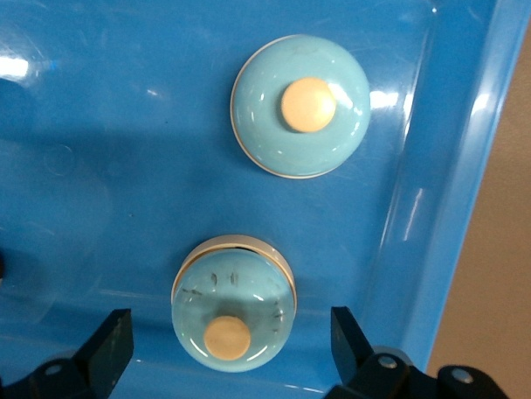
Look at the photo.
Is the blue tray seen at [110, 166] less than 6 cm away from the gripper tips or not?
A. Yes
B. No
B
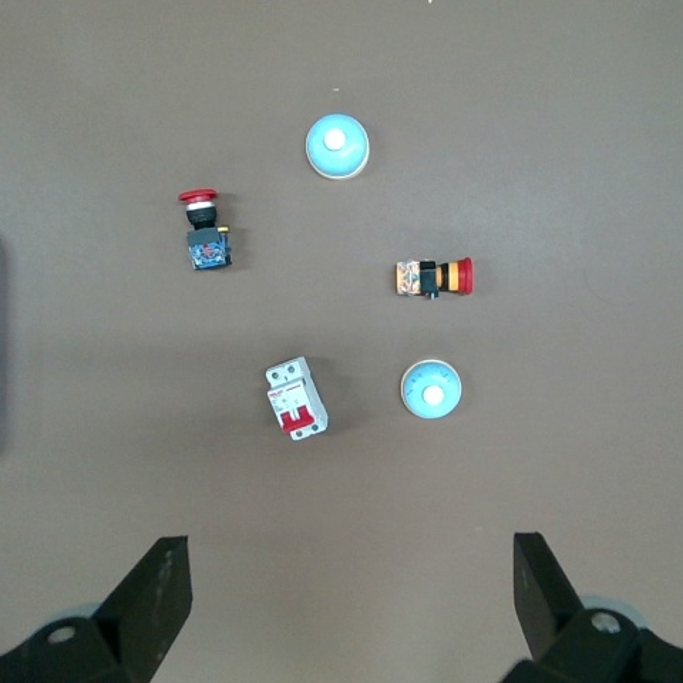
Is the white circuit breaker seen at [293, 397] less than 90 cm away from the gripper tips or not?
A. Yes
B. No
A
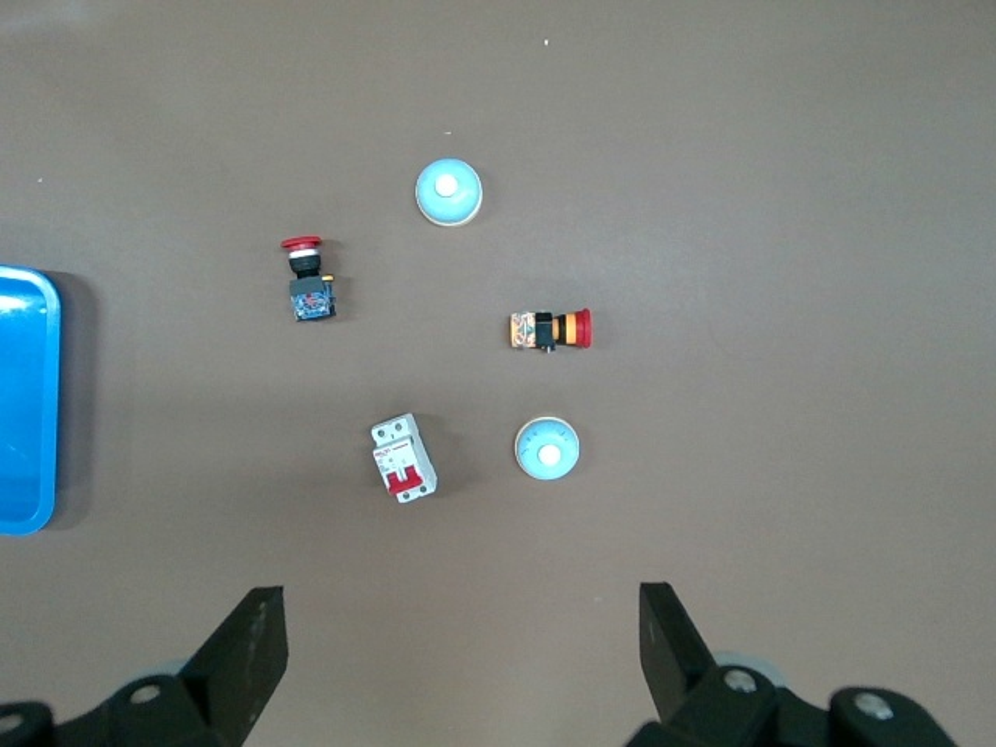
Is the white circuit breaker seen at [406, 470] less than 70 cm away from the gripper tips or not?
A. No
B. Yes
B
